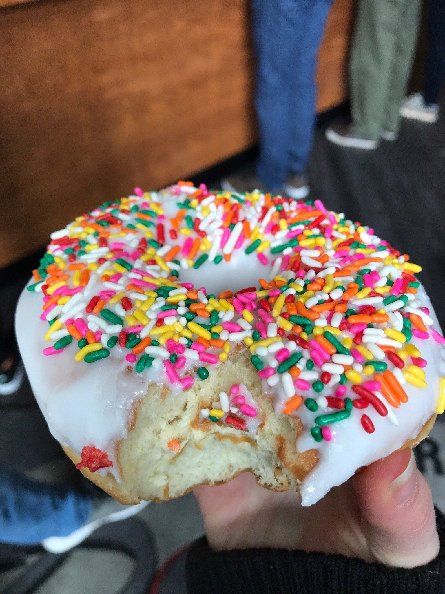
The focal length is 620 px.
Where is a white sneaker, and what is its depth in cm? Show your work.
Position in the image: (90, 528)
Endpoints: (45, 549), (148, 502)
Size in the image = √((148 − 45)² + (549 − 502)²) = 113 px
Physical size ≈ 22.0 cm
Depth = focal length × physical size ÷ size in the image = 620 × 22.0 ÷ 113 = 120.7 cm
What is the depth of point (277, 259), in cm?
90.3
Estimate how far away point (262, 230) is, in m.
0.942
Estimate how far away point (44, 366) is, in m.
0.804
